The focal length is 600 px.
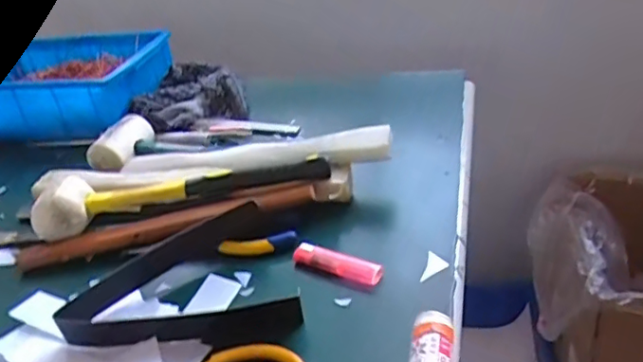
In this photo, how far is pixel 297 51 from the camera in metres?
0.973

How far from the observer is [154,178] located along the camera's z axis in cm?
61.7

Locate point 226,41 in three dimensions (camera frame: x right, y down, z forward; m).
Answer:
(-0.170, -0.249, 1.060)

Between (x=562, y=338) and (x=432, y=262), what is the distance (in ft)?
2.249

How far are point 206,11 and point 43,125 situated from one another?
37.0 centimetres

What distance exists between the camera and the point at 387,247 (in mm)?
540

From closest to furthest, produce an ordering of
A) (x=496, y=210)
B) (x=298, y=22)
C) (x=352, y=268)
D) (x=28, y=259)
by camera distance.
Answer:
(x=352, y=268) < (x=28, y=259) < (x=298, y=22) < (x=496, y=210)

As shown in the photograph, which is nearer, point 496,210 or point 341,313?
point 341,313

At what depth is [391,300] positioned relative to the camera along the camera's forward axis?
0.469 metres

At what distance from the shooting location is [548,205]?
3.452 feet

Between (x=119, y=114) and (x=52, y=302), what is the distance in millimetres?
331

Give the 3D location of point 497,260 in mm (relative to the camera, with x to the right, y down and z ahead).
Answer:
(374, 168, 1265)

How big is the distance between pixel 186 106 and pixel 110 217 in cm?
22.7

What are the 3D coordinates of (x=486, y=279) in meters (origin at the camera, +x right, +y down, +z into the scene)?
(0.363, 0.215, 1.305)

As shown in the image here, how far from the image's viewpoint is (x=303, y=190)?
1.823ft

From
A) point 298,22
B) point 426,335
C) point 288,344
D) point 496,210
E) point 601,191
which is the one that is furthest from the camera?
point 496,210

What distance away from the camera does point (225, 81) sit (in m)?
0.811

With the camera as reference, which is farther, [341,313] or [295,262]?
[295,262]

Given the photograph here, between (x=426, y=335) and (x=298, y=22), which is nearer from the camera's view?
(x=426, y=335)

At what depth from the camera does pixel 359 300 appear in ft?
1.537

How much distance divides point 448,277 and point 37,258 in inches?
14.85

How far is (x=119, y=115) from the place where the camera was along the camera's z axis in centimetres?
76.8

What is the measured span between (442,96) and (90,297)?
0.493 m
